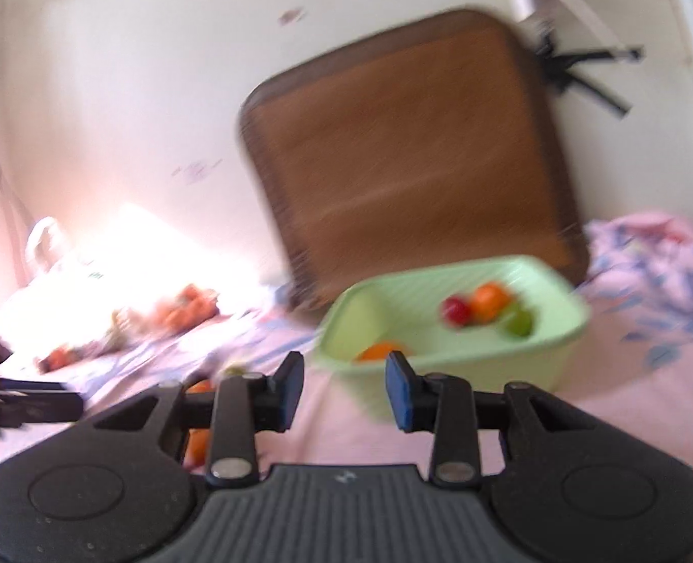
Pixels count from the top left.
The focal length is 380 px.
[request] How far does the camera sit from the spot at pixel [332, 258] in centimetres? Roughly is fine. Tell me briefly.
[reply] Roughly 50 centimetres.
[request] What's the distance from my viewpoint to the spot at pixel [153, 117] in centimetres? Roughly is fine. Tell me briefly.
[reply] Looks like 50 centimetres.
[request] Camera distance of the spot at pixel [119, 311] in centimetres? Roughly is fine. Tell me briefly.
[reply] 50 centimetres or so.
[request] Which is the more distant of the spot at pixel [376, 270] and the spot at pixel [126, 178]? Tell me briefly.
[reply] The spot at pixel [126, 178] is more distant.
